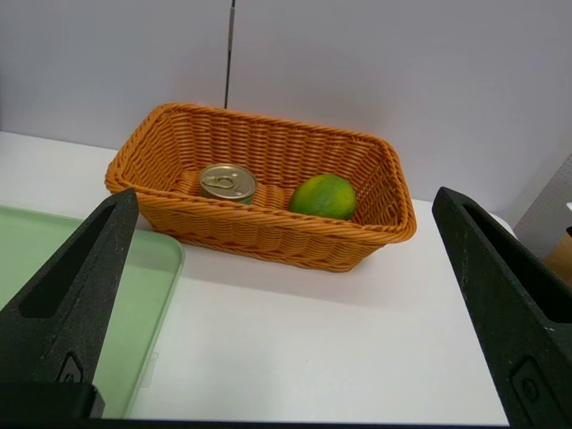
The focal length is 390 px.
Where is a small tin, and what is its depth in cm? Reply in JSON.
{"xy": [227, 180], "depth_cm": 44.7}
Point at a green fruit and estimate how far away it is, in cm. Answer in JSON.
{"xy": [323, 197], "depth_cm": 40.7}
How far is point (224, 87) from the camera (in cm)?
47.8
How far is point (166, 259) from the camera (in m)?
0.412
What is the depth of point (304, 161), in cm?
50.0
